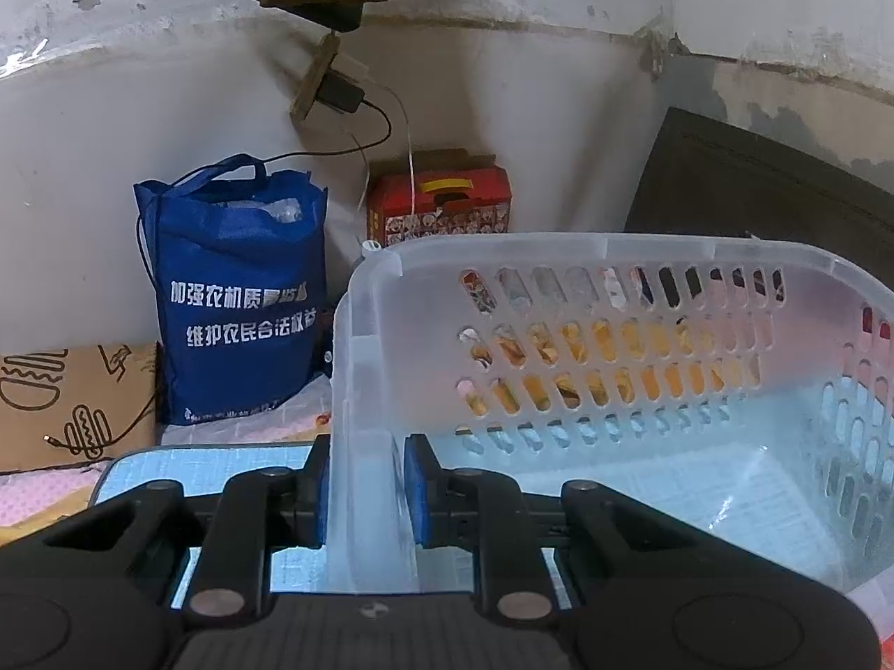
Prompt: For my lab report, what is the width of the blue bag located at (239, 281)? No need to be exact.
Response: approximately 24 cm

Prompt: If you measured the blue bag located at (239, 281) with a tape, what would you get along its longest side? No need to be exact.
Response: approximately 37 cm

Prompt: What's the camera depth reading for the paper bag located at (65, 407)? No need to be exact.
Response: approximately 68 cm

